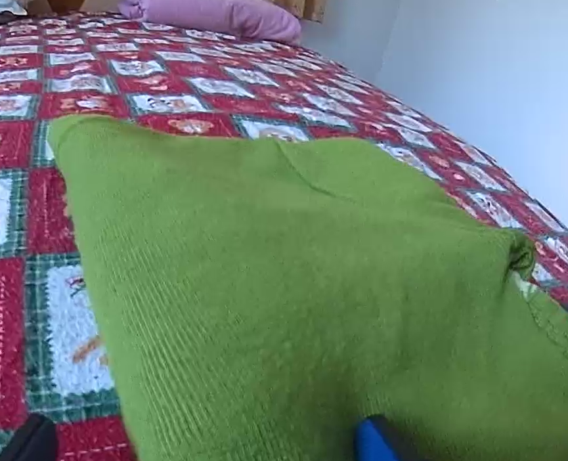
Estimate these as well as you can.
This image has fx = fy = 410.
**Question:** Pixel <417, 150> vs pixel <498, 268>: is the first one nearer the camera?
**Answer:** Nope

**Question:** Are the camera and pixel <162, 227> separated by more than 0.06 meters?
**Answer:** Yep

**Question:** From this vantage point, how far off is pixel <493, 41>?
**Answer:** 1.453 meters

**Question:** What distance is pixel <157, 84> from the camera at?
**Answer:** 0.473 meters

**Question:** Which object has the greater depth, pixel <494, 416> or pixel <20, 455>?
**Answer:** Pixel <494, 416>

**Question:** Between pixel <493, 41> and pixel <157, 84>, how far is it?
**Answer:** 1.614 meters

